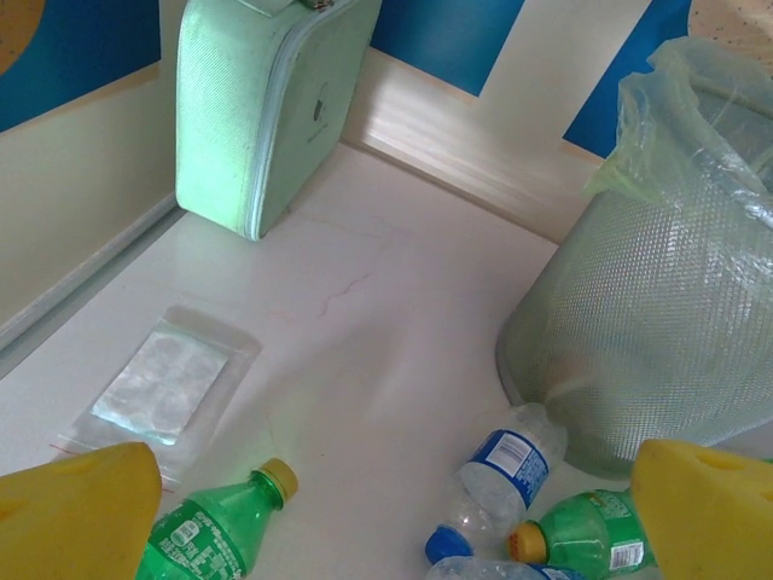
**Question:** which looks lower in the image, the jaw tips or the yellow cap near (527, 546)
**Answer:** In the image, the yellow cap near (527, 546) appears lower than the jaw tips.

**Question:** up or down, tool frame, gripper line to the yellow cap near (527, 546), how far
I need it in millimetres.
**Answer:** About 245mm down.

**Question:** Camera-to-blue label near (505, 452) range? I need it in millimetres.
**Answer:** Approximately 371mm.

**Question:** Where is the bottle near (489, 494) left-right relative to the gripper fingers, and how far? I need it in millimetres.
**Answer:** It comes to 73mm right.

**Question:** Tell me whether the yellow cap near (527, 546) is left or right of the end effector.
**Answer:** The yellow cap near (527, 546)? right.

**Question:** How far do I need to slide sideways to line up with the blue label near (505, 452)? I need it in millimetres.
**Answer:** About 89mm right.

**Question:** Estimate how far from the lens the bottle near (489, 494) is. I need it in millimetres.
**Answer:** I'd estimate 351mm.

